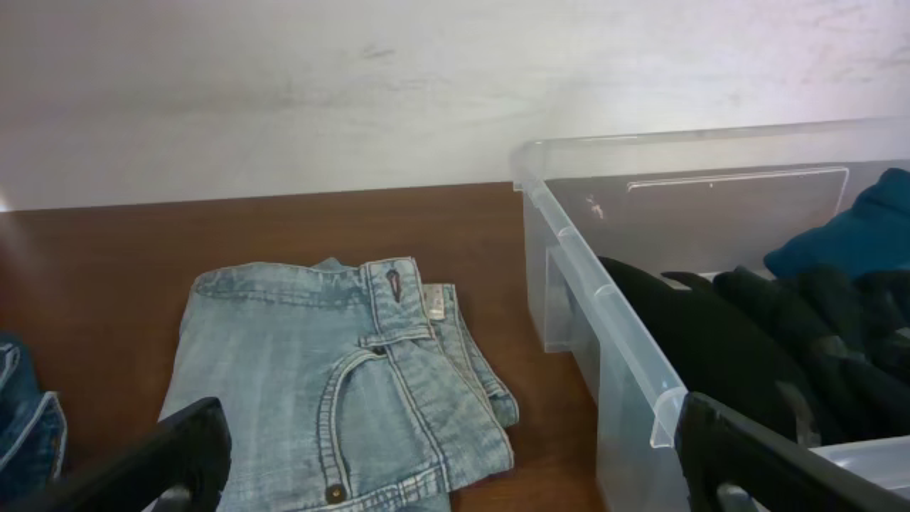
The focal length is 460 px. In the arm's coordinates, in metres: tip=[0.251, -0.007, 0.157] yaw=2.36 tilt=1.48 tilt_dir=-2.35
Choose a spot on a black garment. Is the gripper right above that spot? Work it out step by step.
Black garment: at (731, 363)
Spot straight below the gripper: below the picture
Error right in the picture ≈ 0.144 m
Error up in the picture ≈ 0.115 m
Picture right, in the arm's axes = (cos(yaw), sin(yaw)) = (cos(2.36), sin(2.36)) = (-0.710, 0.704)
Picture up, in the arm's axes = (-sin(yaw), cos(yaw)) = (-0.704, -0.710)
Move = error right × picture right + error up × picture up = 0.144 × (-0.710, 0.704) + 0.115 × (-0.704, -0.710) = (-0.183, 0.020) m
Target = tip + move = (0.251, -0.007) + (-0.183, 0.020) = (0.068, 0.013) m
Distance to move = √((-0.183)² + 0.020²) = 0.184 m
Lined up (within 0.02 m)? 0.184 ≥ 0.02, so no
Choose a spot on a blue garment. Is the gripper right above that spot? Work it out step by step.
Blue garment: at (860, 243)
Spot straight below the gripper: below the picture
Error right in the picture ≈ 0.301 m
Error up in the picture ≈ 0.234 m
Picture right, in the arm's axes = (cos(yaw), sin(yaw)) = (cos(2.36), sin(2.36)) = (-0.710, 0.704)
Picture up, in the arm's axes = (-sin(yaw), cos(yaw)) = (-0.704, -0.710)
Move = error right × picture right + error up × picture up = 0.301 × (-0.710, 0.704) + 0.234 × (-0.704, -0.710) = (-0.378, 0.046) m
Target = tip + move = (0.251, -0.007) + (-0.378, 0.046) = (-0.127, 0.039) m
Distance to move = √((-0.378)² + 0.046²) = 0.381 m
Lined up (within 0.02 m)? 0.381 ≥ 0.02, so no
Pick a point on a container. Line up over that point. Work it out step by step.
Container: at (687, 199)
Spot straight below the gripper: below the picture
Error right in the picture ≈ 0.188 m
Error up in the picture ≈ 0.282 m
Picture right, in the arm's axes = (cos(yaw), sin(yaw)) = (cos(2.36), sin(2.36)) = (-0.710, 0.704)
Picture up, in the arm's axes = (-sin(yaw), cos(yaw)) = (-0.704, -0.710)
Move = error right × picture right + error up × picture up = 0.188 × (-0.710, 0.704) + 0.282 × (-0.704, -0.710) = (-0.332, -0.068) m
Target = tip + move = (0.251, -0.007) + (-0.332, -0.068) = (-0.081, -0.075) m
Distance to move = √((-0.332)² + (-0.068)²) = 0.339 m
Lined up before the move (within 0.02 m)? 0.339 ≥ 0.02, so no
